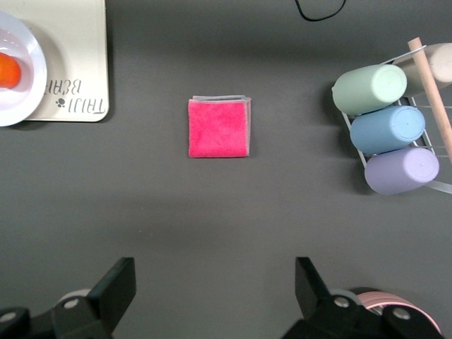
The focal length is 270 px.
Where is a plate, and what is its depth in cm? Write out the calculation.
Position in the image: (19, 100)
Endpoints: (23, 23), (23, 119)
Size in the image = 119 − 23 = 96 px
Actual size ≈ 18.0 cm
Depth = focal length × actual size ÷ size in the image = 270 × 18.0 ÷ 96 = 50.6 cm
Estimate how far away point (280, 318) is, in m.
0.61
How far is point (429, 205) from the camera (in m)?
0.56
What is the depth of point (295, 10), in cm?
51.6
